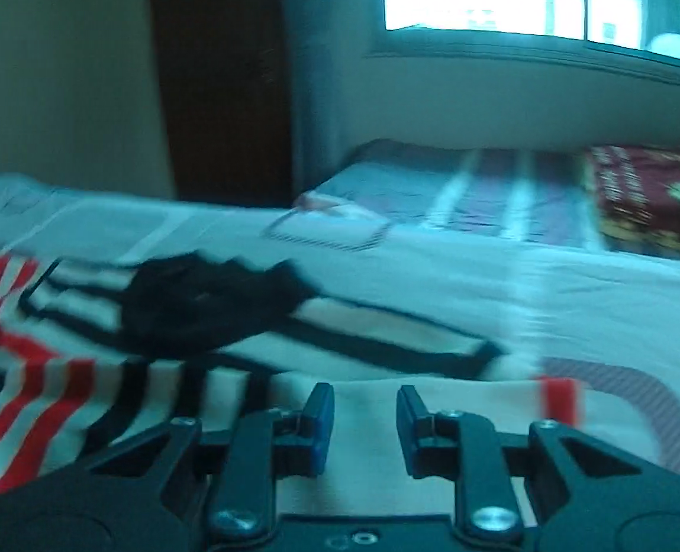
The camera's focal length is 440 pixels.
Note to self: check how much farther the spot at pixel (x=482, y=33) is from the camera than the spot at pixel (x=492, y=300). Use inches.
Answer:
45.8
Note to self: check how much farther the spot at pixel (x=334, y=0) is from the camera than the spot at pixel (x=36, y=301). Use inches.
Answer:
47.6
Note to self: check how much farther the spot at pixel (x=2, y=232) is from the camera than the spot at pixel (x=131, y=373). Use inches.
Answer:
10.5
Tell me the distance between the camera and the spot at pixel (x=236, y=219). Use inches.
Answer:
16.3
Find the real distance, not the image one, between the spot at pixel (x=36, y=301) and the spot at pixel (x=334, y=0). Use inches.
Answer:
65.6
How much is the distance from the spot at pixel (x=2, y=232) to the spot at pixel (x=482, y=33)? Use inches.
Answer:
64.5
